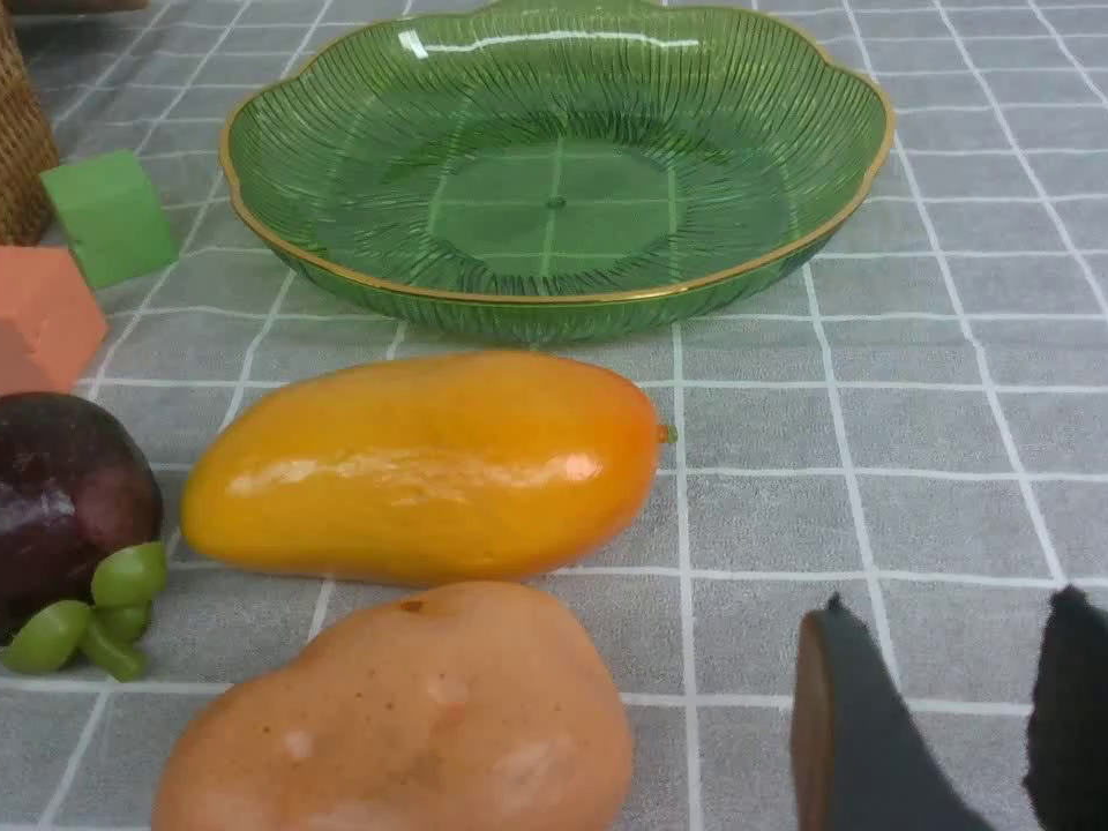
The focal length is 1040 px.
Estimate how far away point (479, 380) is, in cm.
26.6
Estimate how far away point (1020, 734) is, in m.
0.24
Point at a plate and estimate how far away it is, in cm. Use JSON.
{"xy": [538, 171], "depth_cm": 44.5}
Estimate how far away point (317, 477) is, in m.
0.25
